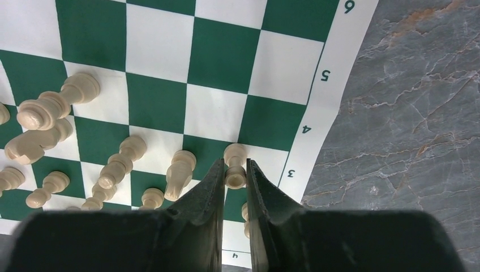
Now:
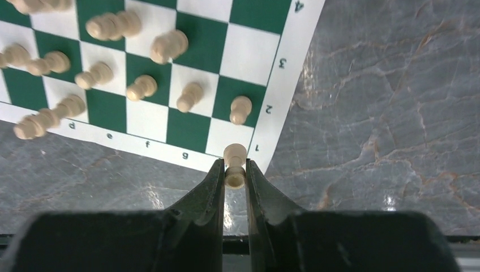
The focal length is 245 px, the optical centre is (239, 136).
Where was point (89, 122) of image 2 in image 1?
hidden
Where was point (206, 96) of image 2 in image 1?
hidden
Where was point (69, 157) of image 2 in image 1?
hidden
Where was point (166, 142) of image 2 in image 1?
hidden
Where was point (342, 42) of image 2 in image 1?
[347, 153]
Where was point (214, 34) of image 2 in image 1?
[222, 152]
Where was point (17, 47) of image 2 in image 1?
[11, 171]
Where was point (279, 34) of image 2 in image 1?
[288, 151]
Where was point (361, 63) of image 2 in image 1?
[365, 169]
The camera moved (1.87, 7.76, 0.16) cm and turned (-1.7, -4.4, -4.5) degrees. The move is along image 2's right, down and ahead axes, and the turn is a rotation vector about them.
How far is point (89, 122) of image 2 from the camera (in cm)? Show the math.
Match in image 1: hidden, so can't triangulate
Depth by eye ≈ 22.2 cm
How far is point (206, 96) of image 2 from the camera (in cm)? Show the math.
Match in image 1: hidden, so can't triangulate
Depth by eye ≈ 19.5 cm
